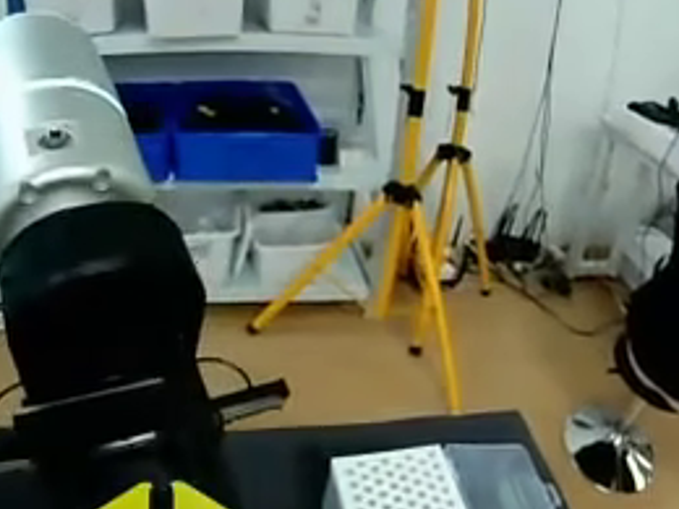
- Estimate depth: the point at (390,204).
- 1.679 m.
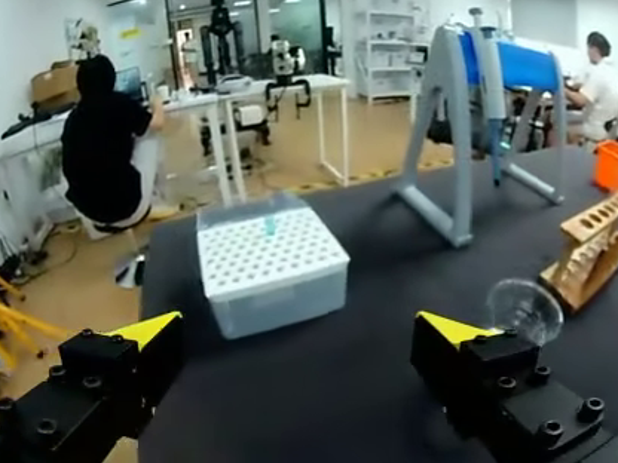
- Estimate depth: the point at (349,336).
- 0.289 m.
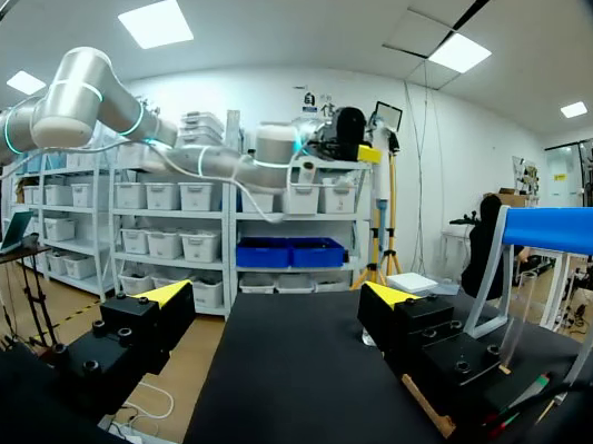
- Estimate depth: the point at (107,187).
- 1.872 m.
